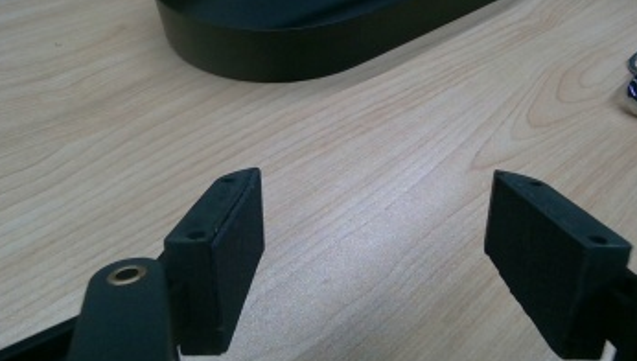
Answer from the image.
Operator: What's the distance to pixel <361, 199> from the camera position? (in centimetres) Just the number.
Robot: 16.6
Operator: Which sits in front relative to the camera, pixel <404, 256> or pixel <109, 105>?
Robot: pixel <404, 256>
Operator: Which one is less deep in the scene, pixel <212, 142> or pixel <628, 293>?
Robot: pixel <628, 293>
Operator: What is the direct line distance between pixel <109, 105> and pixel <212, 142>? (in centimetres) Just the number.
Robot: 6.4
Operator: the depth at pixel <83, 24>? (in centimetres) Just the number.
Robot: 26.4
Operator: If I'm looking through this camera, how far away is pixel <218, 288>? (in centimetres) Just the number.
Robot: 7.2
